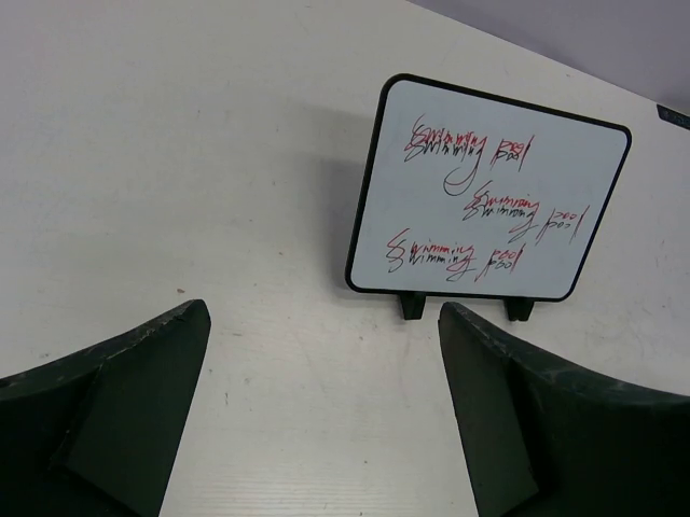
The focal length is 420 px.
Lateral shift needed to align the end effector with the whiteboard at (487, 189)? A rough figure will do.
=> right by 16 cm
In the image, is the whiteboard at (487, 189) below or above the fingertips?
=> above
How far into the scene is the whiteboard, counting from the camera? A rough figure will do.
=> approximately 43 cm
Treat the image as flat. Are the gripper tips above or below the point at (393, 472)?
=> above
